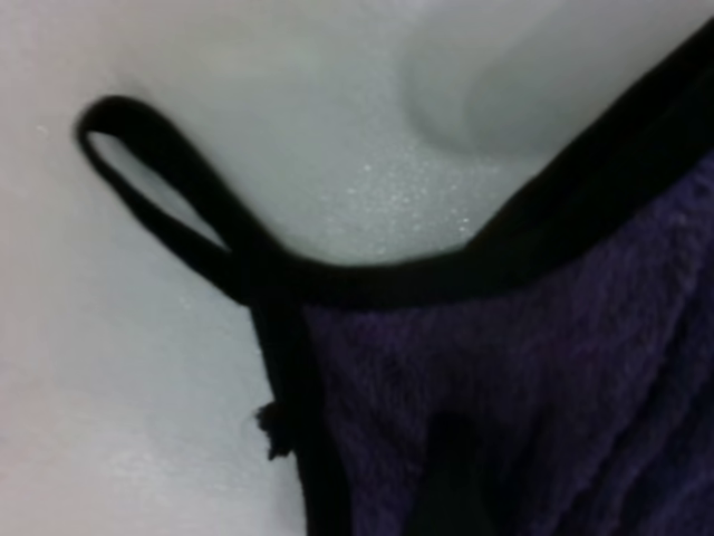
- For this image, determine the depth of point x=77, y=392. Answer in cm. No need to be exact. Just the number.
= 14
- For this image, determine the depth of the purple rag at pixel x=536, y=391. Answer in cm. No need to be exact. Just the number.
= 12
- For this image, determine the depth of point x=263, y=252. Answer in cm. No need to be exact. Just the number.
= 13
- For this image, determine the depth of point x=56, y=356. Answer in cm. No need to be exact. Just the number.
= 14
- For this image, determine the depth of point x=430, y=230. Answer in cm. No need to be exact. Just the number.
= 13
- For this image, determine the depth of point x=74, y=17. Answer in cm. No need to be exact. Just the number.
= 13
